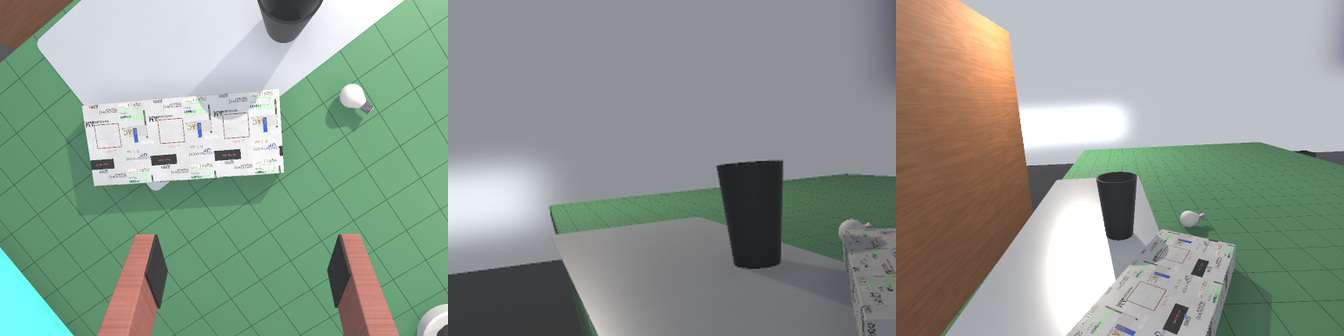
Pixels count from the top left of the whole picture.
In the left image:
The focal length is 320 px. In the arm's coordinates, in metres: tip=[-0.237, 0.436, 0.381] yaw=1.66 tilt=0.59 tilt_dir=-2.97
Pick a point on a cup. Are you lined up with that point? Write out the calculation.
Cup: at (287, 13)
Where the gripper would land: (259, 169)
Offset right in the picture ~ 0.035 m
Offset up in the picture ~ 0.201 m
Picture right, in the arm's axes = (cos(yaw), sin(yaw)) = (cos(1.66), sin(1.66)) = (-0.089, 0.996)
Picture up, in the arm's axes = (-sin(yaw), cos(yaw)) = (-0.996, -0.089)
Move = offset right * picture right + offset up * picture up = 0.035 * (-0.089, 0.996) + 0.201 * (-0.996, -0.089) = (-0.203, 0.017) m
Target = tip + move = (-0.237, 0.436) + (-0.203, 0.017) = (-0.440, 0.453) m
Length of the move = sqrt((-0.203)**2 + 0.017**2) = 0.204 m
Lined up (within 0.02 m)? 0.204 >= 0.02, so no
